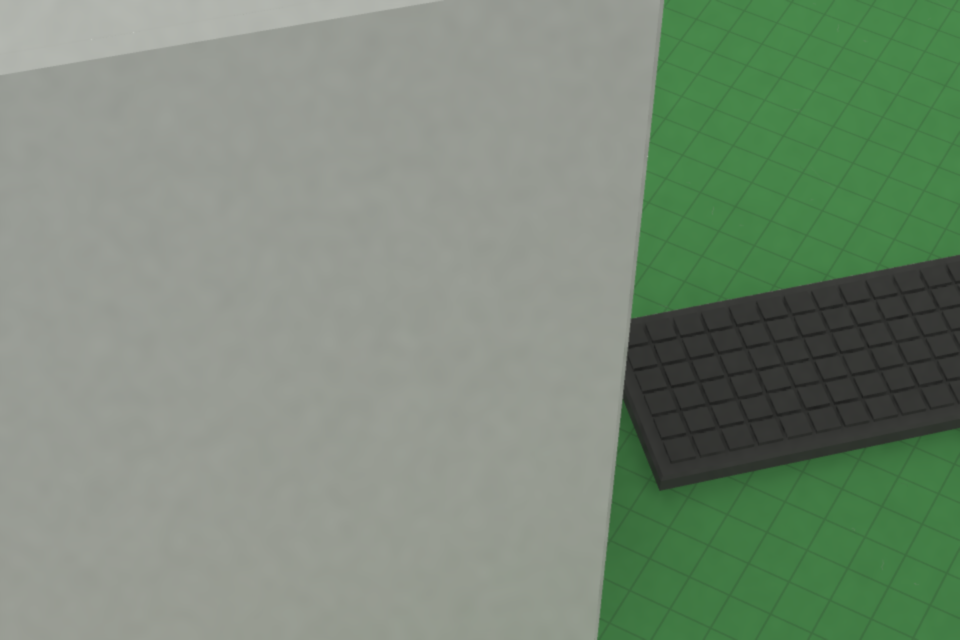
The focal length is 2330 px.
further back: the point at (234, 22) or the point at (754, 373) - The point at (754, 373)
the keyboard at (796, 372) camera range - 1.47 meters
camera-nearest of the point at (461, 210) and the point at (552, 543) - The point at (461, 210)
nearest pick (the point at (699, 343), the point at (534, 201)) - The point at (534, 201)
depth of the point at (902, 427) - 1.45 meters
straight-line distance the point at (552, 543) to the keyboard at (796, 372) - 0.46 meters
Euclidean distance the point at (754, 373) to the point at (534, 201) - 0.62 meters
